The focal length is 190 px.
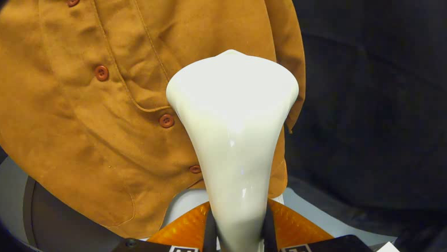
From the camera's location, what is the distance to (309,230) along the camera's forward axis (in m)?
0.08

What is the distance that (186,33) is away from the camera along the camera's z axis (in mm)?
150

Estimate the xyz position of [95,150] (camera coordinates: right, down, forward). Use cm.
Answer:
(-14.5, 3.1, 17.5)

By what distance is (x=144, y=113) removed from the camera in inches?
6.88

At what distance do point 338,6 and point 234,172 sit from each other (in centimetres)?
56.0

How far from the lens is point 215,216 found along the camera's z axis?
110 mm

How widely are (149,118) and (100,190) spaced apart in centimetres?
13.0

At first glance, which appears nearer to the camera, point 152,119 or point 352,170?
point 152,119

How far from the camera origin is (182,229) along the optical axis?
0.312ft

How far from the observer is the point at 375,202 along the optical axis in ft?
1.59

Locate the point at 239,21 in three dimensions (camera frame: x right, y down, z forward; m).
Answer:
(0.013, -0.114, 0.153)

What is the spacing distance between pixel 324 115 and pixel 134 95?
0.60 metres

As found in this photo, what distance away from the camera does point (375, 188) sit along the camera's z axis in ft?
1.56

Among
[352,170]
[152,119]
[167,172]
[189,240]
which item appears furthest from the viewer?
[352,170]

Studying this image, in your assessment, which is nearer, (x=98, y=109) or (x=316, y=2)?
(x=98, y=109)

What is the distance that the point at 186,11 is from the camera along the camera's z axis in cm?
13.7

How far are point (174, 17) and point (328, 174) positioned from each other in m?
0.80

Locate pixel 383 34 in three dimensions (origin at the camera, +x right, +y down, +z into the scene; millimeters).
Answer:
(402, -269, 287)

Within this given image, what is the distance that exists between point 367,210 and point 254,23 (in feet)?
2.79

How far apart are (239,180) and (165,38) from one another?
0.15 m

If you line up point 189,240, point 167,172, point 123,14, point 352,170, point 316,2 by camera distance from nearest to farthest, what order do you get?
point 189,240 → point 123,14 → point 167,172 → point 316,2 → point 352,170

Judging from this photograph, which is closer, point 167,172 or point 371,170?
point 167,172

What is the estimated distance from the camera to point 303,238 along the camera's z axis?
0.07 m
